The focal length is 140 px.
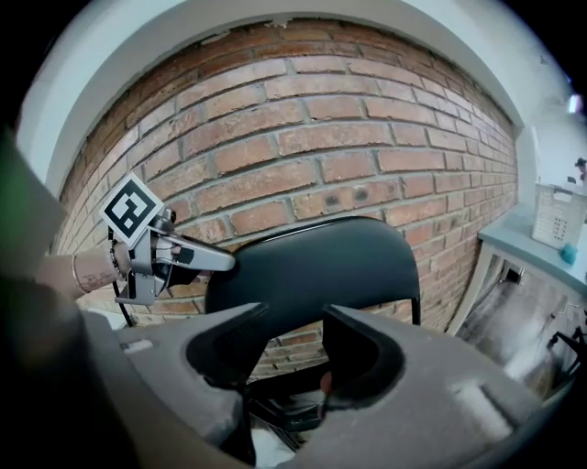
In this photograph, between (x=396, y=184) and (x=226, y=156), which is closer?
(x=226, y=156)

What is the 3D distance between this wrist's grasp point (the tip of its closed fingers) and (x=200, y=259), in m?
0.13

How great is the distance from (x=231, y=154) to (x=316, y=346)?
0.55 metres

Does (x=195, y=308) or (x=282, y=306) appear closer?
(x=282, y=306)

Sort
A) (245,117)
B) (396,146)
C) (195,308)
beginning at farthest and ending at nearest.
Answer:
(195,308) > (396,146) > (245,117)

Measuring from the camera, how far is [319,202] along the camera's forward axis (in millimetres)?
246

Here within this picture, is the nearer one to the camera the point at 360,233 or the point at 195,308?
the point at 360,233

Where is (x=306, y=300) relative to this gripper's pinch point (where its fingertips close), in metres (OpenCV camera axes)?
(0.025, 0.056, 0.111)

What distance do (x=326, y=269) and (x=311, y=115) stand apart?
27.3 centimetres

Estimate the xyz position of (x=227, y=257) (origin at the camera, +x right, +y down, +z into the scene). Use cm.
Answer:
(-9.7, 3.1, 18.3)

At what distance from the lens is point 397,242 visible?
0.744 ft

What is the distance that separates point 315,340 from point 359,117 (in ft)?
1.85

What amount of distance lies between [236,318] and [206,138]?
0.29m

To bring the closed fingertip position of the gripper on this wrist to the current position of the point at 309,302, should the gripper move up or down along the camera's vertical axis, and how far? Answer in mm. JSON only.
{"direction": "down", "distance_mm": 60}

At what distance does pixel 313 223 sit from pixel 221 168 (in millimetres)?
197

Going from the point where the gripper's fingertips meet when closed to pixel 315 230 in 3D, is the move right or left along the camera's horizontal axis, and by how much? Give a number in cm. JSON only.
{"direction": "right", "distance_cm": 3.9}

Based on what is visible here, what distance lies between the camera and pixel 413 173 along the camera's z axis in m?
0.24

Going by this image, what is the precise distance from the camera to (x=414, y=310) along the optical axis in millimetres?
242

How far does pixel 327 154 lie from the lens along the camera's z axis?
223 mm

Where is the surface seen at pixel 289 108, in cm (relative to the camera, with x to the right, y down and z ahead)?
(-1.2, -22.8, 19.5)

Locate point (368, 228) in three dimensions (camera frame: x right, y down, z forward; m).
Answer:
(0.126, -0.013, 0.225)

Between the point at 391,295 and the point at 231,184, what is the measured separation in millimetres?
367

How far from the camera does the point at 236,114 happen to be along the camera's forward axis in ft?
0.62

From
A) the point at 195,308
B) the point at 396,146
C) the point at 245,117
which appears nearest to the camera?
the point at 245,117

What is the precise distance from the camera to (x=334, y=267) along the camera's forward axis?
0.22 meters

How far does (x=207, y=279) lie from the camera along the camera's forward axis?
0.902 ft

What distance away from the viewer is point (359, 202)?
9.84 inches
